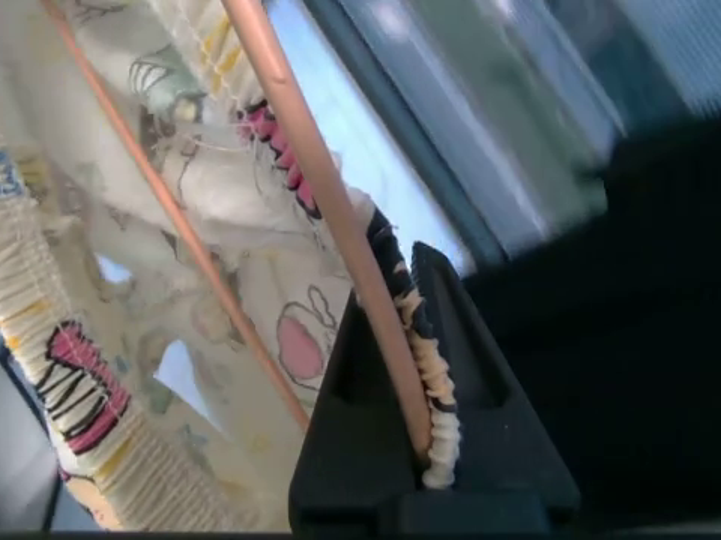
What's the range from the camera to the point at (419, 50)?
1.398 meters

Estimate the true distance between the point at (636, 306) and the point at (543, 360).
0.122 meters

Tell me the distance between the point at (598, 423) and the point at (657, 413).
0.059 meters

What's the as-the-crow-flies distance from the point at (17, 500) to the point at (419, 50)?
1.365 meters

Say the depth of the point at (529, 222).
1.438 meters

